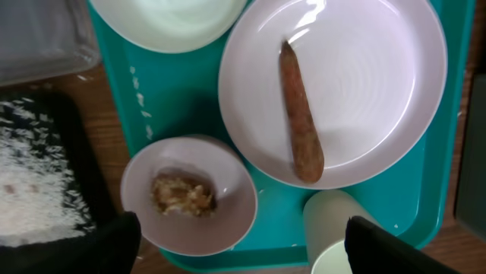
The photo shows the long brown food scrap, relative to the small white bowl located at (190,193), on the right.
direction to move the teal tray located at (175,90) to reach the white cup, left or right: right
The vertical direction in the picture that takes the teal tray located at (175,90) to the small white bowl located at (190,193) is down.
